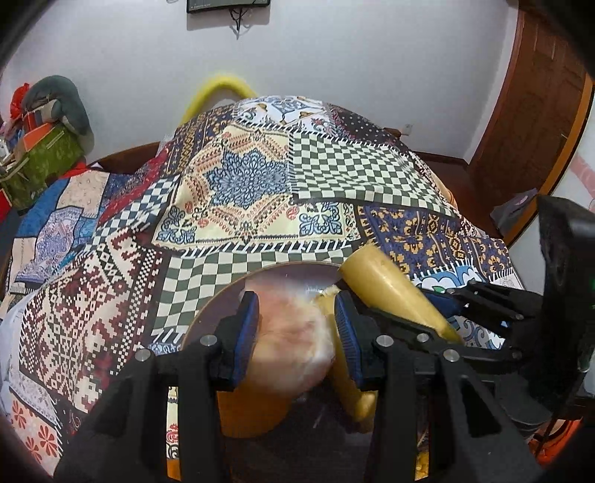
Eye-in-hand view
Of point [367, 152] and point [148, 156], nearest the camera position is point [367, 152].
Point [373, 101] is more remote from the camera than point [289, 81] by 176mm.
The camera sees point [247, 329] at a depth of 90mm.
